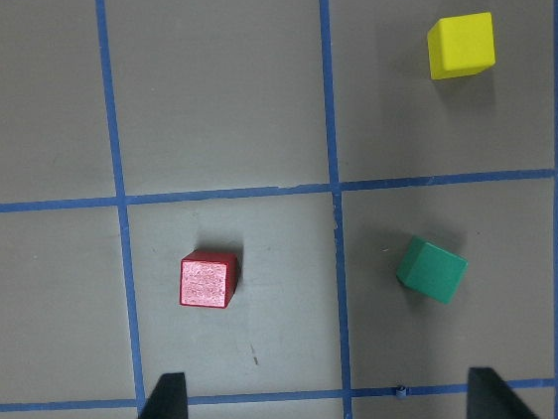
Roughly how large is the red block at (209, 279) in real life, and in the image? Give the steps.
Real size ~ 6.1 cm
Endpoints: (181, 277), (236, 281)
Size in pixels = sqrt((236 - 181)**2 + (281 - 277)**2) = 55 px
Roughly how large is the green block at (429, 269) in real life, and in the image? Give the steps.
Real size ~ 6.0 cm
Endpoints: (404, 258), (459, 283)
Size in pixels = sqrt((459 - 404)**2 + (283 - 258)**2) = 60 px
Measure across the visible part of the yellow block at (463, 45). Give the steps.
Real size ~ 6.3 cm
Endpoints: (428, 50), (493, 41)
Size in pixels = sqrt((493 - 428)**2 + (50 - 41)**2) = 66 px
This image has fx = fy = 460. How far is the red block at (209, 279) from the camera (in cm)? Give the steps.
Distance from the camera = focal length * real size / size in pixels = 460 * 6.1 / 55 = 51.0 cm
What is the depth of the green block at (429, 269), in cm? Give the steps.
Distance from the camera = focal length * real size / size in pixels = 460 * 6.0 / 60 = 46.0 cm
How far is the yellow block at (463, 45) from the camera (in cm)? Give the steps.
Distance from the camera = focal length * real size / size in pixels = 460 * 6.3 / 66 = 43.9 cm
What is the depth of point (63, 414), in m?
0.551
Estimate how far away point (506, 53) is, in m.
0.493
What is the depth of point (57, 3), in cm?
50.0
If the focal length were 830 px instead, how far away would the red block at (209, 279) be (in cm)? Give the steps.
Distance from the camera = focal length * real size / size in pixels = 830 * 6.1 / 55 = 92.1 cm
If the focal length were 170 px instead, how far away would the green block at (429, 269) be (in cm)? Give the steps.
Distance from the camera = focal length * real size / size in pixels = 170 * 6.0 / 60 = 17.0 cm
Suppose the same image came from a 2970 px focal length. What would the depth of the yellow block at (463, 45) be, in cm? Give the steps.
Distance from the camera = focal length * real size / size in pixels = 2970 * 6.3 / 66 = 283.5 cm
